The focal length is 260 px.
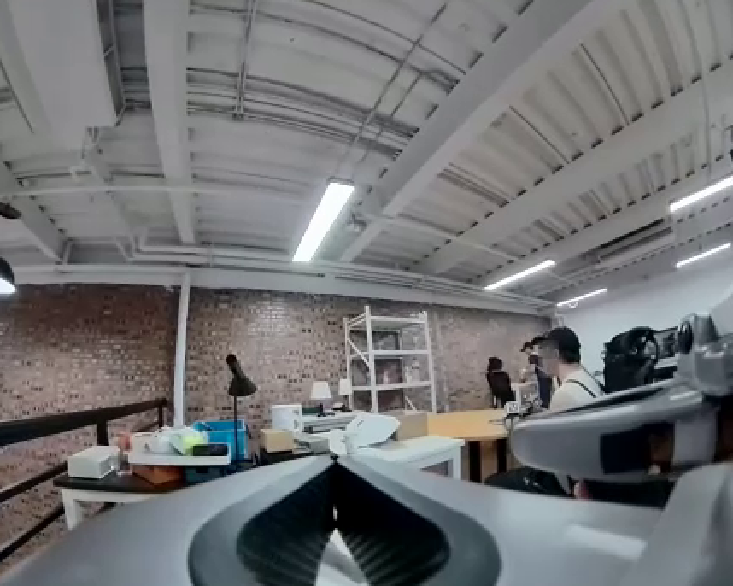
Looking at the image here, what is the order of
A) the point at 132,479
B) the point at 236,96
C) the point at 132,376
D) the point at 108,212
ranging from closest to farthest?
the point at 132,479 < the point at 236,96 < the point at 108,212 < the point at 132,376

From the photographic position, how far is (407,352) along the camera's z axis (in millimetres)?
3027

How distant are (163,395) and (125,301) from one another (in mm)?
1175

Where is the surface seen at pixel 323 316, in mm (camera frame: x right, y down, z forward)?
(-548, 304, 3272)

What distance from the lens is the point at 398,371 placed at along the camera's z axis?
339.2 centimetres

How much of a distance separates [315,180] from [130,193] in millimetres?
1733

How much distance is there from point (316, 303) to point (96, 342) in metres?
2.695

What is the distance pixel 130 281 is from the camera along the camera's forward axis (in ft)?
7.278

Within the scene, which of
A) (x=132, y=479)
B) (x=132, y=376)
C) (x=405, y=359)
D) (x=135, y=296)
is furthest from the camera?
(x=405, y=359)

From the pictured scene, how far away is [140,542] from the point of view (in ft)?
0.101

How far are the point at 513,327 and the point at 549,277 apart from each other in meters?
1.234

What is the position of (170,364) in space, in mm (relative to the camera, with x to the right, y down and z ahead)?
(-2099, 731, 2191)

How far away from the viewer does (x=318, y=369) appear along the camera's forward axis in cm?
299.6

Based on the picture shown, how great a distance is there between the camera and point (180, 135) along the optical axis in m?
1.320

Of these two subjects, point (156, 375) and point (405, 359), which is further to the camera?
point (405, 359)

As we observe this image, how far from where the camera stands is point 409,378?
9.760 ft

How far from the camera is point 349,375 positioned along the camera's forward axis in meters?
3.086

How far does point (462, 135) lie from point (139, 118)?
2198 millimetres

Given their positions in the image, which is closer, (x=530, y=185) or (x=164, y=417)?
(x=164, y=417)

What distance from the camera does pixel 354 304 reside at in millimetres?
3545

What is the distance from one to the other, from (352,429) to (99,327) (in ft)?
9.562

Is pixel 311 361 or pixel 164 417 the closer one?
pixel 164 417

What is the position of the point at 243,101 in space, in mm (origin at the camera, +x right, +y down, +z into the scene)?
(-759, -1312, 1420)
